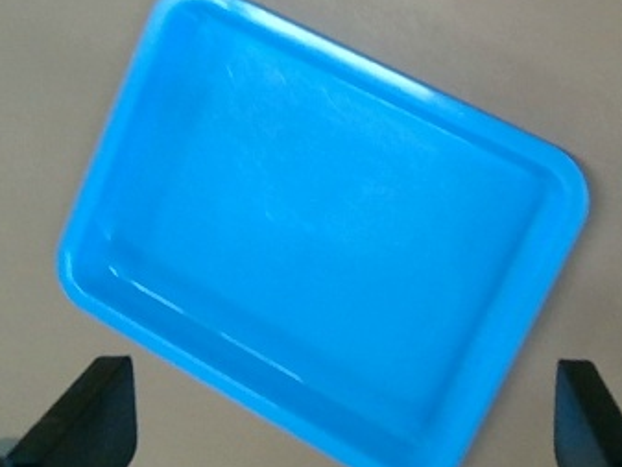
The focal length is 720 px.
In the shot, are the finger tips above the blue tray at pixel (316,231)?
No
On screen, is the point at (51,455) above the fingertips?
No
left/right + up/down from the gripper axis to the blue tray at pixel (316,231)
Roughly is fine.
Left: 44 mm, down: 44 mm
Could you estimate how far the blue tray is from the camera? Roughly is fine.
525 mm
